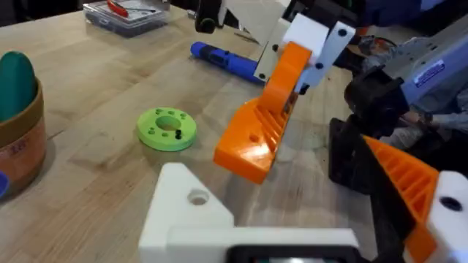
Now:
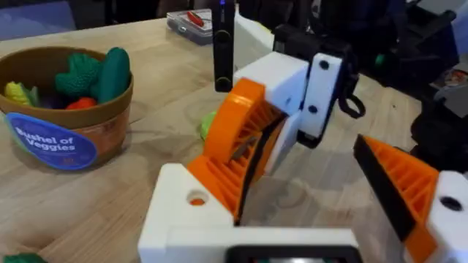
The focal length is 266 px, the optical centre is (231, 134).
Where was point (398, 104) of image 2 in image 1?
[332, 75]
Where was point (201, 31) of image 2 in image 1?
[126, 22]
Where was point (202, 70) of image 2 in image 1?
[133, 65]
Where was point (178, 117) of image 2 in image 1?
[110, 122]
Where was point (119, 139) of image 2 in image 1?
[37, 160]
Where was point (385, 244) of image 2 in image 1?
[334, 215]
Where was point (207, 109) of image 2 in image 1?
[143, 108]
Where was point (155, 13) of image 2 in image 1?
[76, 5]
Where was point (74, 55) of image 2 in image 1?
out of view
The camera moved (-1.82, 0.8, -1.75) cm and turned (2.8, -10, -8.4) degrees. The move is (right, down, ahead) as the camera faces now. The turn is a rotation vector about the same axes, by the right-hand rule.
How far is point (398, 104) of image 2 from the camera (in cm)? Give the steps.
Same point in image 1: (332, 75)
Lens distortion: small
Without the rotation = (332, 75) rotated by (-2.8, 10, 8.4) degrees = (396, 104)
Disparity in x = 396 - 398 = -2 px, too small to triangulate
Depth ~ 78.1 cm
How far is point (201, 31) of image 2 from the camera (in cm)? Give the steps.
Same point in image 1: (126, 22)
Lens distortion: small
Without the rotation = (126, 22) rotated by (-2.8, 10, 8.4) degrees = (193, 32)
Disparity in x = 193 - 201 = -8 px, too small to triangulate
Depth ~ 70.7 cm
